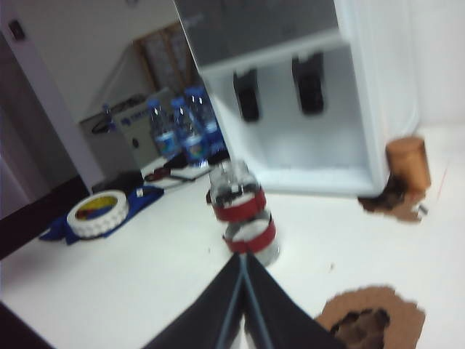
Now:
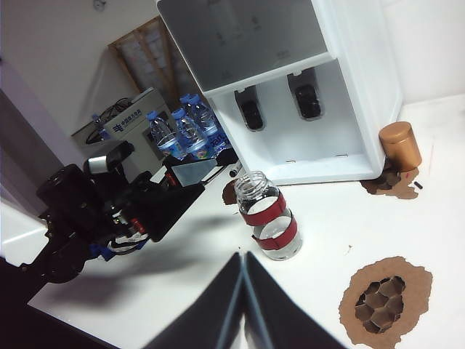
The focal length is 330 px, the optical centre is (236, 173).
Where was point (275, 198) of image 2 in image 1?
[253, 194]
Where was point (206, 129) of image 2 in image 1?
[206, 126]
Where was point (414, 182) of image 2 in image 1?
[418, 206]
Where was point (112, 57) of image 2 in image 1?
[135, 54]
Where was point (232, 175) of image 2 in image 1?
hidden
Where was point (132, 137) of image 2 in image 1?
[138, 134]
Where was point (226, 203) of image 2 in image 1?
[208, 202]
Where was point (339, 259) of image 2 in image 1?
[317, 278]
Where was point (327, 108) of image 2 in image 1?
[331, 106]
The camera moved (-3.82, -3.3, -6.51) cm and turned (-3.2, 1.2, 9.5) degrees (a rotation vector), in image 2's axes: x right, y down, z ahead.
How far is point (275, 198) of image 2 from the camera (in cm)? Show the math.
In image 1: (253, 194)
Lens distortion: small
With the camera's turn undone = (253, 194) rotated by (3.2, -1.2, -9.5) degrees = (248, 173)
Shift in x = 248 - 275 = -27 px
Pixels from centre = 248 - 236 = 12 px
Depth = (focal length * move right - pixels from centre * move ahead) / shift = (330 * (-3.82) - 12 * (-6.51)) / (-27) = (-1260.6 - (-78.12)) / (-27) = -1182.48 / (-27) = 43.8 cm
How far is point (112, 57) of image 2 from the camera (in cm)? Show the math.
In image 1: (135, 54)
Lens distortion: small
With the camera's turn undone = (135, 54) rotated by (3.2, -1.2, -9.5) degrees = (105, 51)
Shift in x = 105 - 112 = -7 px, too small to triangulate
Depth ≈ 295.8 cm
